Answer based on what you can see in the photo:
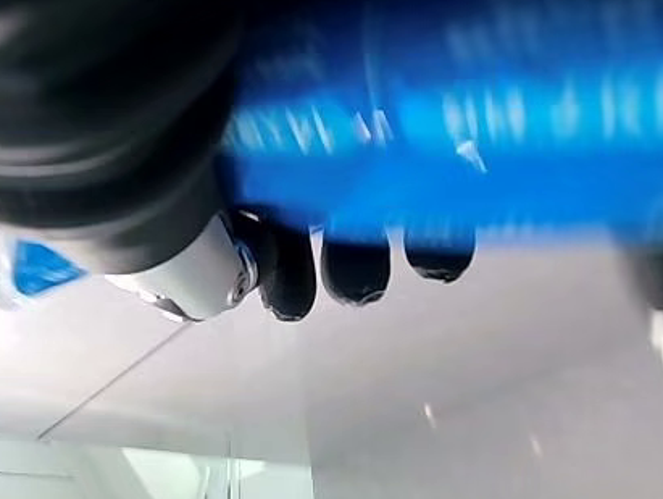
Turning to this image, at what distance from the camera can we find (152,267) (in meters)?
0.09

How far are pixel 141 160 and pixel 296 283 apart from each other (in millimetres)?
77

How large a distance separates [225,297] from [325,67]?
0.05m

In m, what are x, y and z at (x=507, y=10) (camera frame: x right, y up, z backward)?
(0.026, 0.035, -0.077)

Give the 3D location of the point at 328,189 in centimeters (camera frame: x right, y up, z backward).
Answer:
(-0.1, 1.2, -10.6)

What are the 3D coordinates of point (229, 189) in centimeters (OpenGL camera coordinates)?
(-2.1, 1.3, -10.6)

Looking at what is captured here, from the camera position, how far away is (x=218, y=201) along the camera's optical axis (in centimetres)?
9.6

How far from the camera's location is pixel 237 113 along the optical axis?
0.304ft

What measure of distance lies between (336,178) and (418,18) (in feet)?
0.11

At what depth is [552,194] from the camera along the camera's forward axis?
0.320ft

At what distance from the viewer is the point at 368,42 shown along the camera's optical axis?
0.08 metres

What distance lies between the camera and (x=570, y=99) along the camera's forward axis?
84mm

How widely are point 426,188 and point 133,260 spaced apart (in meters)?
0.06

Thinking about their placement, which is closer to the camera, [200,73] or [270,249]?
[200,73]

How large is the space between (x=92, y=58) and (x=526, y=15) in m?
0.06

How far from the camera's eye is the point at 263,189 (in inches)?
4.21

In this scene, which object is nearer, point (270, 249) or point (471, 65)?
point (471, 65)

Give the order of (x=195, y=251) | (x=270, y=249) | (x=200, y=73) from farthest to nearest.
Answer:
(x=270, y=249) → (x=195, y=251) → (x=200, y=73)

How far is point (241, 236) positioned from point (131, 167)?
0.145ft

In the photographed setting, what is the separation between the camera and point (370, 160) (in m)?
0.10

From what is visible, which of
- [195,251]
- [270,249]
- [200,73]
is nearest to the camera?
[200,73]

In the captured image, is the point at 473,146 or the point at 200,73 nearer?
the point at 200,73

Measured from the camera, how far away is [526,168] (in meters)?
0.10
